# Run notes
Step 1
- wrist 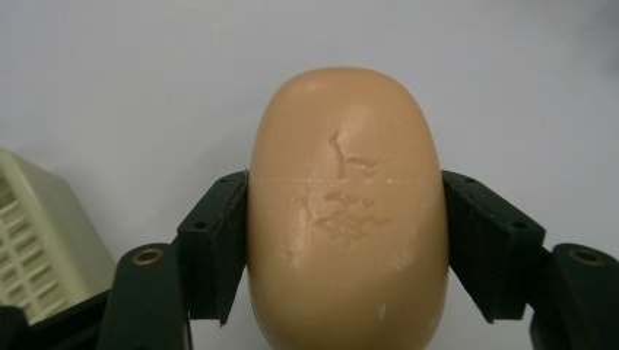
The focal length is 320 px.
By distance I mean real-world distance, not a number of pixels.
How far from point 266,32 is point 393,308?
roughly 206 millimeters
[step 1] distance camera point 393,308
roughly 72 millimeters
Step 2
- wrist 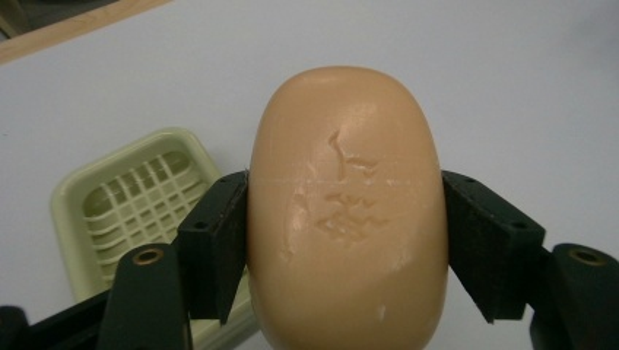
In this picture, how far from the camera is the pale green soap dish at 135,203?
roughly 185 millimeters
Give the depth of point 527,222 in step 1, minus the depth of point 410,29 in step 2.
-219 millimeters
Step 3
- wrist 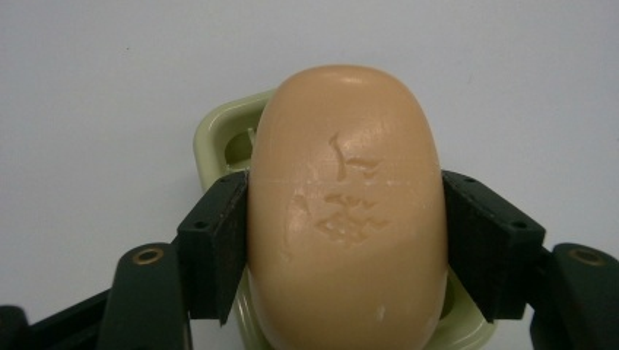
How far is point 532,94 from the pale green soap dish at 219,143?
roughly 175 millimeters
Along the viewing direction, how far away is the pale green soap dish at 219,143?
roughly 137 millimeters
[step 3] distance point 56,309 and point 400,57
roughly 217 millimeters
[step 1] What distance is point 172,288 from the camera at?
roughly 57 millimeters
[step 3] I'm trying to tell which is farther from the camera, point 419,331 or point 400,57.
point 400,57
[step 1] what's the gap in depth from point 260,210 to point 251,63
roughly 129 millimeters
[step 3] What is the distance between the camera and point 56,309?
roughly 132 millimeters
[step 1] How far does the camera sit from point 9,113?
roughly 197 millimeters
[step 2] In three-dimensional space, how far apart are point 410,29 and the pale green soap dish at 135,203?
roughly 265 millimeters
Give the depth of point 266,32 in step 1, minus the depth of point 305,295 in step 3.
151 millimeters
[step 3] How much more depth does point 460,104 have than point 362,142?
roughly 96 millimeters
